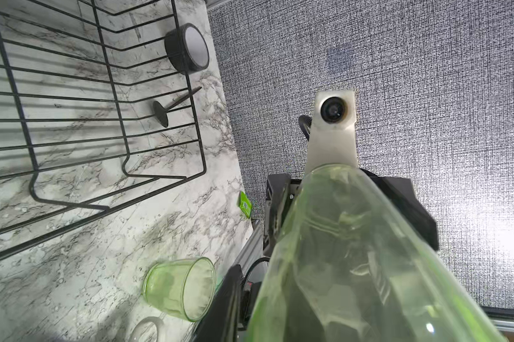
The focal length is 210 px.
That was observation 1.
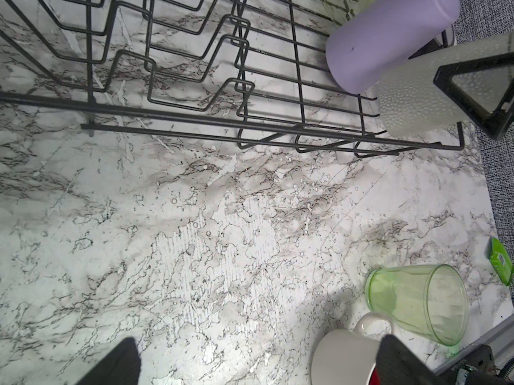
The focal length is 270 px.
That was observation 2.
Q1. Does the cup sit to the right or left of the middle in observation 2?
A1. right

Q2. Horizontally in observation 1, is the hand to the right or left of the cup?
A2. right

